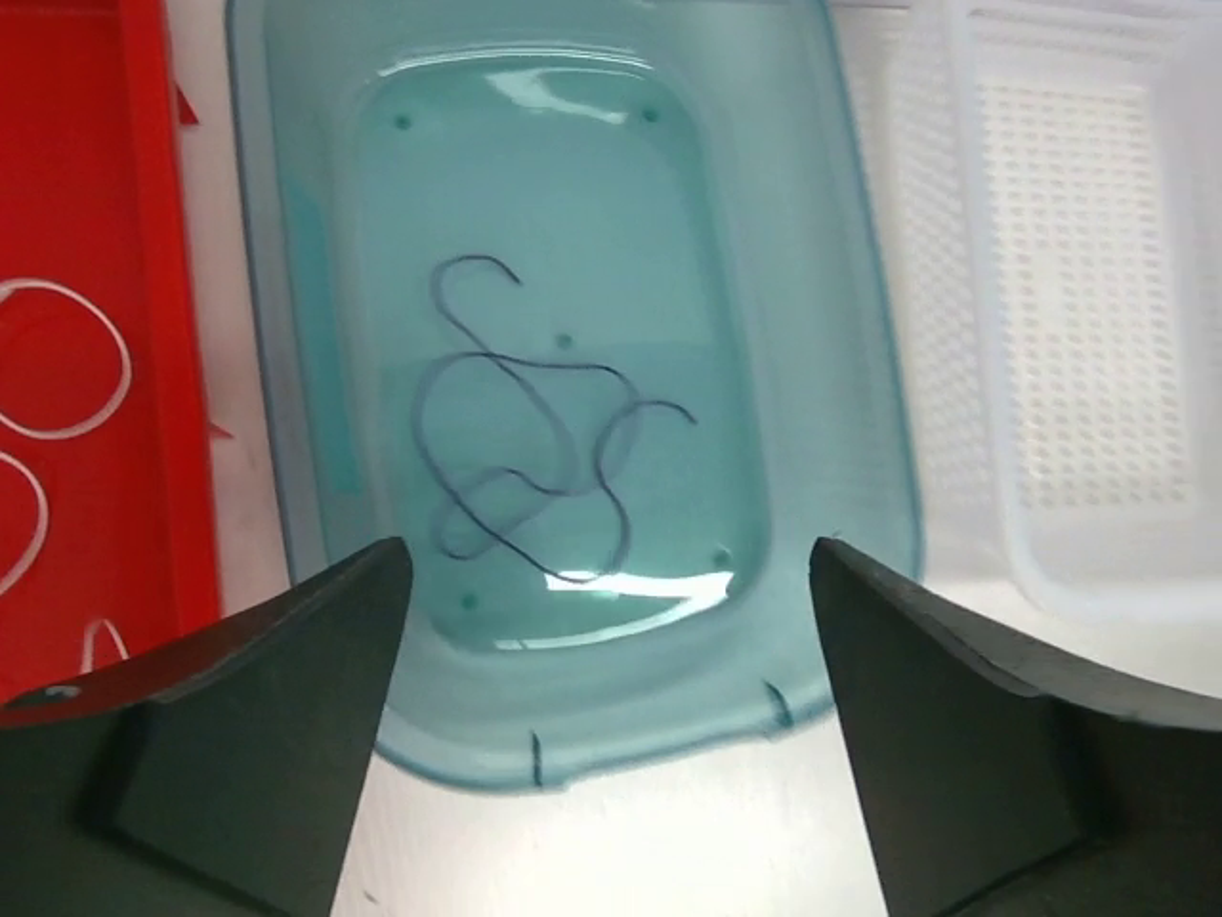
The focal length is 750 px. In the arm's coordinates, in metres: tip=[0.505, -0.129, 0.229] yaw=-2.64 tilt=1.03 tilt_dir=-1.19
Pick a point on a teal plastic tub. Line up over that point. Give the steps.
Teal plastic tub: pixel (569, 304)
Spot straight below the gripper: (500, 570)
Gap right in the picture ~ 0.032 m
Gap up in the picture ~ 0.133 m
Picture right, in the arm's axes = (cos(yaw), sin(yaw)) = (cos(-2.64), sin(-2.64)) = (-0.877, -0.481)
Picture up, in the arm's axes = (-sin(yaw), cos(yaw)) = (0.481, -0.877)
Move = gap right * picture right + gap up * picture up = 0.032 * (-0.877, -0.481) + 0.133 * (0.481, -0.877) = (0.036, -0.132) m
New position = tip + move = (0.505, -0.129) + (0.036, -0.132) = (0.541, -0.261) m
Length of the move = sqrt(0.036**2 + (-0.132)**2) = 0.137 m
Lined up before moving (within 0.02 m)? 0.137 >= 0.02, so no
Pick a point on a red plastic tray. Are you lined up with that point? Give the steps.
Red plastic tray: pixel (90, 201)
Spot straight below the gripper: (500, 570)
Gap right in the picture ~ -0.181 m
Gap up in the picture ~ 0.160 m
Picture right, in the arm's axes = (cos(yaw), sin(yaw)) = (cos(-2.64), sin(-2.64)) = (-0.877, -0.481)
Picture up, in the arm's axes = (-sin(yaw), cos(yaw)) = (0.481, -0.877)
Move = gap right * picture right + gap up * picture up = -0.181 * (-0.877, -0.481) + 0.160 * (0.481, -0.877) = (0.236, -0.053) m
New position = tip + move = (0.505, -0.129) + (0.236, -0.053) = (0.741, -0.182) m
Length of the move = sqrt(0.236**2 + (-0.053)**2) = 0.242 m
Lined up (within 0.02 m)? 0.242 >= 0.02, so no
